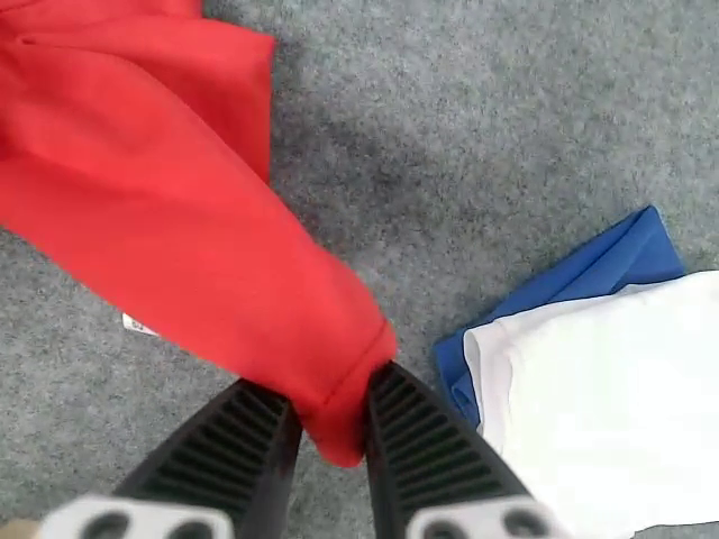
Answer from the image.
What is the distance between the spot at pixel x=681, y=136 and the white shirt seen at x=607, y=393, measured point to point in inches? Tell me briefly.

It's about 6.8 inches.

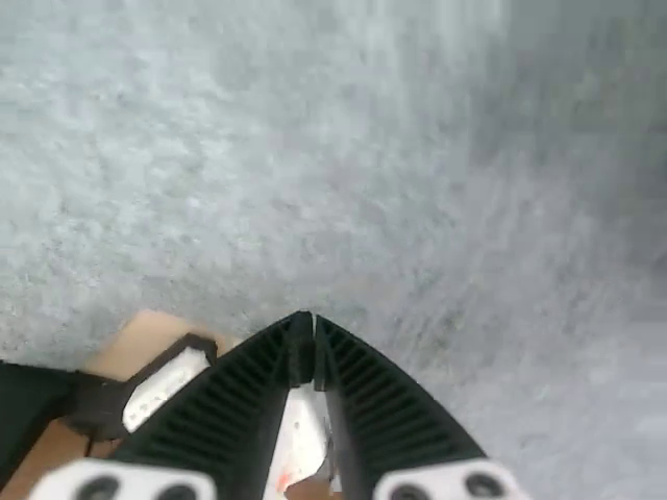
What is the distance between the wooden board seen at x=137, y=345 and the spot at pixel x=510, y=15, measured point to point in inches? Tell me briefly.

It's about 8.7 inches.

